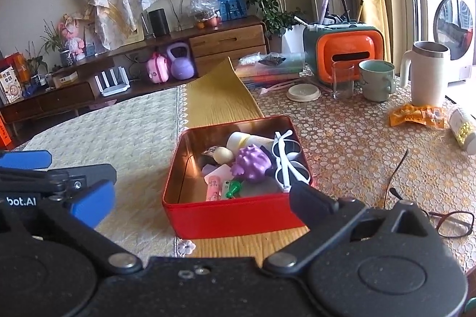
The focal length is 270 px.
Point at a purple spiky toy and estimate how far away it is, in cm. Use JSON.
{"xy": [253, 159], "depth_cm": 33.2}
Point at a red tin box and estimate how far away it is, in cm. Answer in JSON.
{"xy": [231, 220], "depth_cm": 30.0}
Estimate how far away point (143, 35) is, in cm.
204.5
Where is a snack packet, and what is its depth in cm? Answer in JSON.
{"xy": [416, 115], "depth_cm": 39.3}
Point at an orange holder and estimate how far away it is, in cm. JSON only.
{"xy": [343, 54], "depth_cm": 55.6}
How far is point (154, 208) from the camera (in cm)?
39.1
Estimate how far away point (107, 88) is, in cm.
211.4
